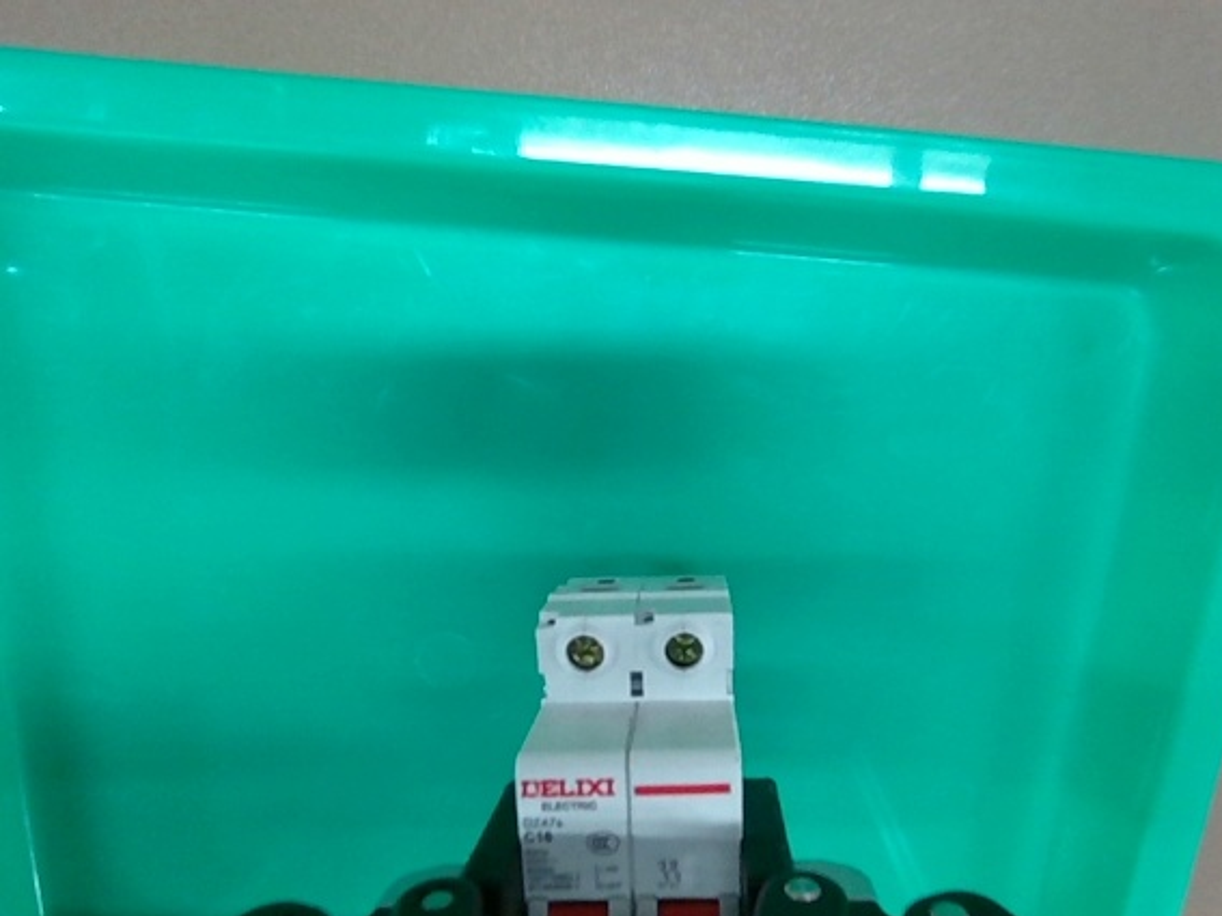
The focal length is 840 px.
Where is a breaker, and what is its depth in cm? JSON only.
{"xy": [630, 764], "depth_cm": 13.4}
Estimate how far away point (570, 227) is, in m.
0.187
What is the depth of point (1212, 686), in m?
0.192
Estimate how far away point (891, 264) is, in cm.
19.3
